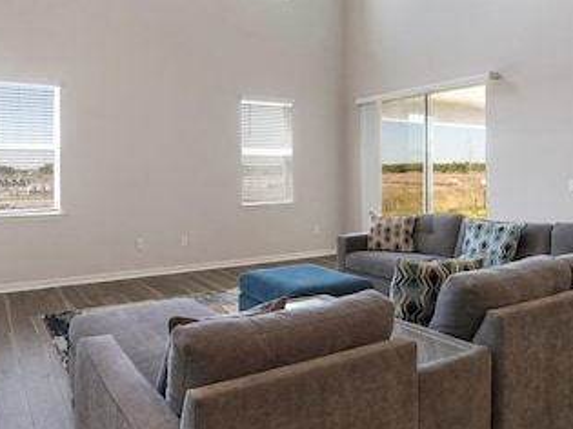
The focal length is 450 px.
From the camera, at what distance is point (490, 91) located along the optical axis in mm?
5553

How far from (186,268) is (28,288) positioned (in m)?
1.88

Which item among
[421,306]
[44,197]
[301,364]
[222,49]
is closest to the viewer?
[301,364]

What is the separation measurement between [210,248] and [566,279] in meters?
4.25

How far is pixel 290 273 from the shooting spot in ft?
12.4

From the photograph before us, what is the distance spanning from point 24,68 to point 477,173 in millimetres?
5326

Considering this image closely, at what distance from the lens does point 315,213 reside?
277 inches

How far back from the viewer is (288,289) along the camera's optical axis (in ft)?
11.0

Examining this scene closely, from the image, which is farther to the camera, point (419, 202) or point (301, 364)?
point (419, 202)

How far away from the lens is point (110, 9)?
193 inches

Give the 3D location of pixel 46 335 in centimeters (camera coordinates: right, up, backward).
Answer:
(-189, -94, -335)

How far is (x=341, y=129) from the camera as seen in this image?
23.8ft

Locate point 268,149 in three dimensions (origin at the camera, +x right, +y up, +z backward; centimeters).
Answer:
(-32, 95, -651)

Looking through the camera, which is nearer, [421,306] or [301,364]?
[301,364]

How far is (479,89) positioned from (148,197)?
13.5 feet

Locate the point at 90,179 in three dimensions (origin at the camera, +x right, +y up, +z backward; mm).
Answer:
(-2275, 413, -4882)

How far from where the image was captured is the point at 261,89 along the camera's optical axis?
20.6 ft

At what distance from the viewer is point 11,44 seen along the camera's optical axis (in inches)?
168

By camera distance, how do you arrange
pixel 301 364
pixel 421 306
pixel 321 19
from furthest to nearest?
pixel 321 19 > pixel 421 306 > pixel 301 364

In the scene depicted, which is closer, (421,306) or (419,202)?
(421,306)

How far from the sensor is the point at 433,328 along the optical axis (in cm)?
215

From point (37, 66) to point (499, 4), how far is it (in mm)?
5129

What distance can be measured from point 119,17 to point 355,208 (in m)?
4.34
